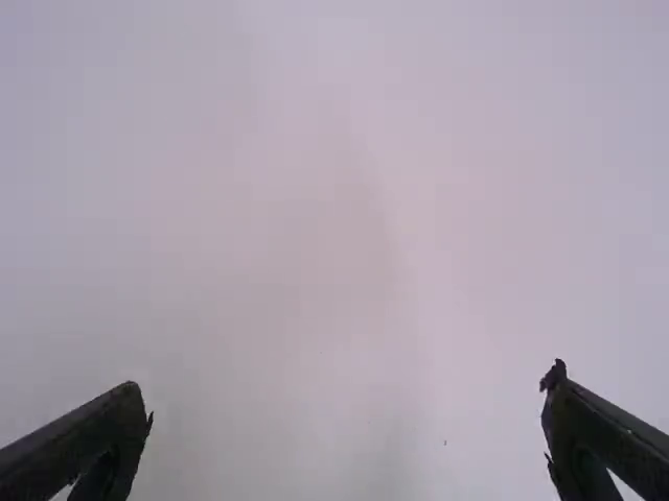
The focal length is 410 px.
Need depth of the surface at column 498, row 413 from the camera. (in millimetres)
About 158 mm from the camera.
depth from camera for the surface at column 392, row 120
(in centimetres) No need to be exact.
Estimated at 21 cm.
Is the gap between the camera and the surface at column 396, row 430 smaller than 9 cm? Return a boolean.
False
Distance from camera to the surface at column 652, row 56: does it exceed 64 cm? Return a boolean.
False
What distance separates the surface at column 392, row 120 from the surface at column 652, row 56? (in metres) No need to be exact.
Somewhere around 0.19 m.
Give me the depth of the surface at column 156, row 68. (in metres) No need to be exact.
I'd estimate 0.20 m.
